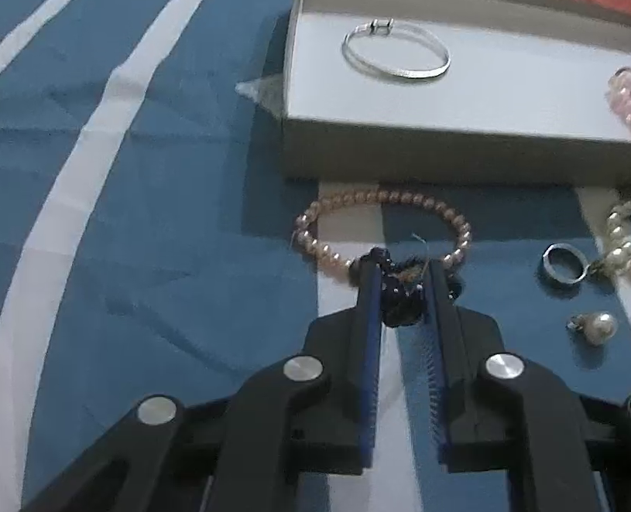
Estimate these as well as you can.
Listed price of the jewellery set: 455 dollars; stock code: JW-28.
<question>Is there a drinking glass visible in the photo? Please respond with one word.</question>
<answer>No</answer>
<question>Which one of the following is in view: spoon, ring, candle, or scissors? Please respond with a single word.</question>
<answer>Ring</answer>
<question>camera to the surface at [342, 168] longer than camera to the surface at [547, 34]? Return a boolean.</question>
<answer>false</answer>
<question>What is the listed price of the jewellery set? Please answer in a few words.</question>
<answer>455 dollars</answer>
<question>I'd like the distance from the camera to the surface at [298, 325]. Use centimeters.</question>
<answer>16.8 cm</answer>
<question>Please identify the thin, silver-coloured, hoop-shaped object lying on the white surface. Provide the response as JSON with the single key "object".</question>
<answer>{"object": "bracelet"}</answer>
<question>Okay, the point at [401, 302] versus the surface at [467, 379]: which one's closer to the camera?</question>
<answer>the surface at [467, 379]</answer>
